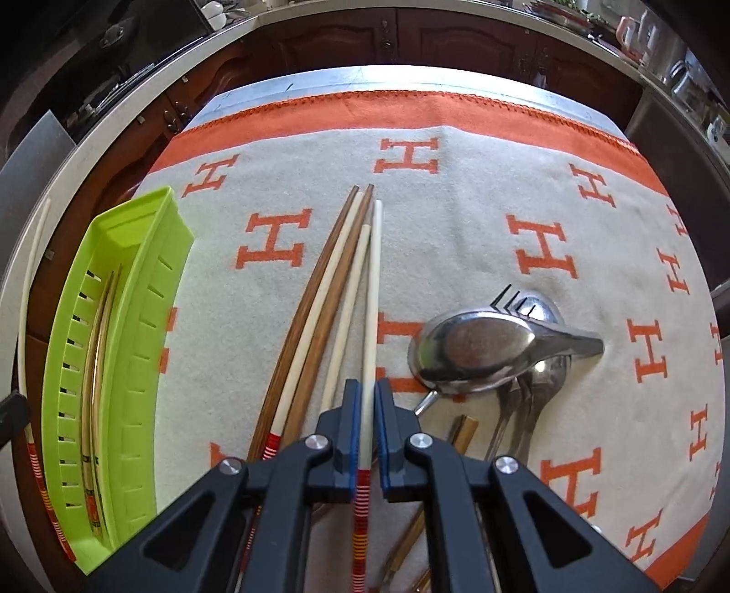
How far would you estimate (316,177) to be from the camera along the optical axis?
0.600 feet

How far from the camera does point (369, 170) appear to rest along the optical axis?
0.593 ft

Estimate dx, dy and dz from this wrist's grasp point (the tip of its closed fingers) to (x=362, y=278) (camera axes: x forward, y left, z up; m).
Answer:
(0.022, 0.003, 0.056)

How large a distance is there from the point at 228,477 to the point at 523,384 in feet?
0.412

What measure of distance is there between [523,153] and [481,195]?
0.083m

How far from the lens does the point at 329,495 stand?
2.59 inches

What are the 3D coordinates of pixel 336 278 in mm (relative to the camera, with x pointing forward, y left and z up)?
(148, 16, 19)

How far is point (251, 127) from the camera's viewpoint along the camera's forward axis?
22.4 cm

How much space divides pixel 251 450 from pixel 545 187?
0.263m

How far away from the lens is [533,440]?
0.368ft

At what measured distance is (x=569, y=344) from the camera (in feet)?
0.367

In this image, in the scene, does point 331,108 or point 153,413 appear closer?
point 153,413

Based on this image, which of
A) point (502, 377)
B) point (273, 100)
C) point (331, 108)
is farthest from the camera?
point (273, 100)

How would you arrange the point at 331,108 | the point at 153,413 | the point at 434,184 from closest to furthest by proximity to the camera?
the point at 153,413
the point at 434,184
the point at 331,108

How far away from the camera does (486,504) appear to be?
63 millimetres

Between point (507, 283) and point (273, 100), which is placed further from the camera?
point (273, 100)

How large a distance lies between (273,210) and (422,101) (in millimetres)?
188

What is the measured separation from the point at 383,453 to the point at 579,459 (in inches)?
4.75

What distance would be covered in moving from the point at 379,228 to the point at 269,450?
136mm

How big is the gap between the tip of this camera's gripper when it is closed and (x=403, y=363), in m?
0.022

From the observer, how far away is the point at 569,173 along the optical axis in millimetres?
174

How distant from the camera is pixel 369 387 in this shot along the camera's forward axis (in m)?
0.119

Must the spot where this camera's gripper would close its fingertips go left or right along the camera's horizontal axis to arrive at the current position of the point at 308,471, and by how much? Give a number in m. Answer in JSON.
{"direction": "left", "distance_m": 0.017}

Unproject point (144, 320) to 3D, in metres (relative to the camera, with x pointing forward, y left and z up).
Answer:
(0.128, 0.132, -0.004)

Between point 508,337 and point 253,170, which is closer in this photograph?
point 508,337

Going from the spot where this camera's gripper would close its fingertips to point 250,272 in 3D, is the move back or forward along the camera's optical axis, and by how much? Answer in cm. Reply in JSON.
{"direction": "forward", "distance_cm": 3.0}

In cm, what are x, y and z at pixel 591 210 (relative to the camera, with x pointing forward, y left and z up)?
(15.9, -18.2, 8.4)
